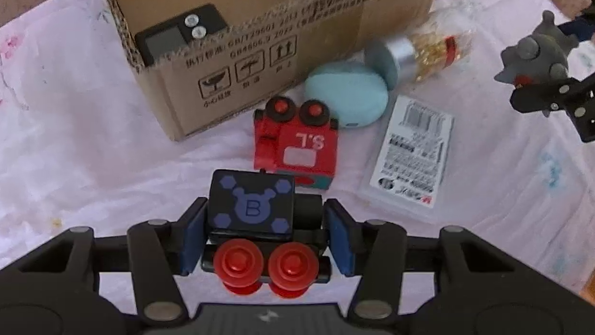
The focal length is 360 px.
**Of the dark blue toy cube at x=249, y=204 or the white barcode packet at x=406, y=176, which one would someone be wrong to call the one on the right in this photo?**
The dark blue toy cube

**If the aim is to nudge the dark blue toy cube at x=249, y=204 so it ends up nearer the white barcode packet at x=406, y=176, should the gripper contact the dark blue toy cube at x=249, y=204 on its right or left side from the camera's perspective?**
Left

